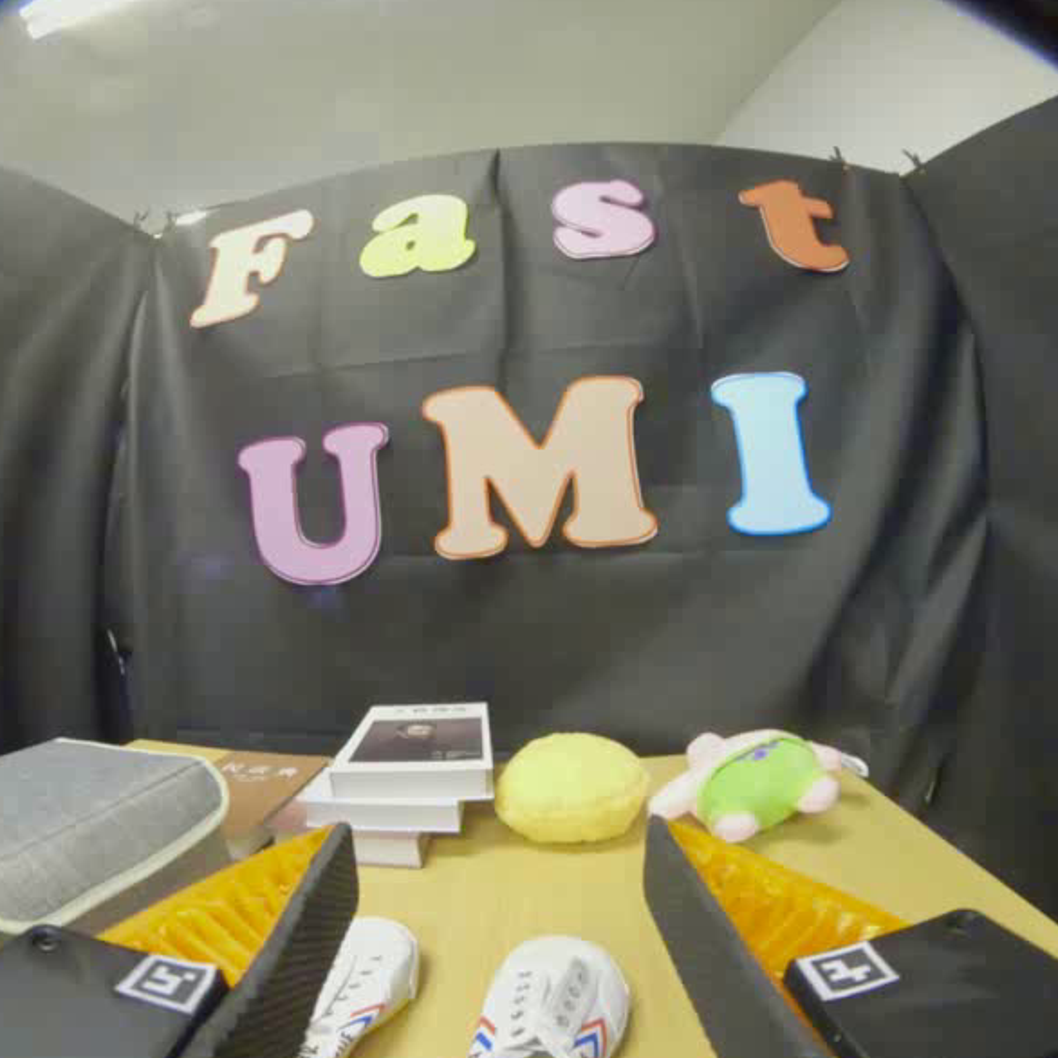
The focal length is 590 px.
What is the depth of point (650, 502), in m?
0.99
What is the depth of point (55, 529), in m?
0.94
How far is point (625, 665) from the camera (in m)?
1.01
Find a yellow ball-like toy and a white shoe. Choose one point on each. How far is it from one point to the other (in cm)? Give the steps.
Yellow ball-like toy: pixel (571, 789), depth: about 58.3 cm
White shoe: pixel (371, 979), depth: about 32.4 cm
Gap in the image plane: about 17.7 cm
Depth gap = 58.3 - 32.4 = 25.9 cm
Total distance = sqrt(gap in the image plane^2 + depth gap^2) = sqrt(17.7^2 + 25.9^2) = 31.4 cm
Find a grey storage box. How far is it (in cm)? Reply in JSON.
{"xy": [56, 835], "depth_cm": 26.6}
